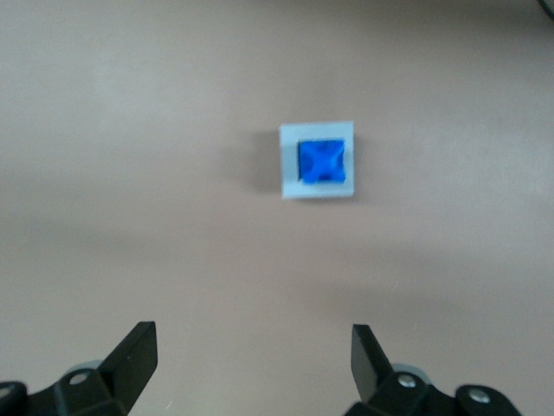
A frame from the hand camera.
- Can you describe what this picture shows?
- A pale blue square object with a darker blue centre lies on a plain greyish-beige surface, with two black gripper fingers at the bottom.
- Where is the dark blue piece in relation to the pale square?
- On top of it, in the middle
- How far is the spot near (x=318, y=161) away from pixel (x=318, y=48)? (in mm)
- Around 192 mm, point to point.
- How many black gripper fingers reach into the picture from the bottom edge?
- There are two black gripper fingers.
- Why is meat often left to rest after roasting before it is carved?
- Resting helps the meat hold on to its juices when it is cut.
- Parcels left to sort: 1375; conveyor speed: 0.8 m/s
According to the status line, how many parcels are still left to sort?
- There are 1375 parcels left to sort.
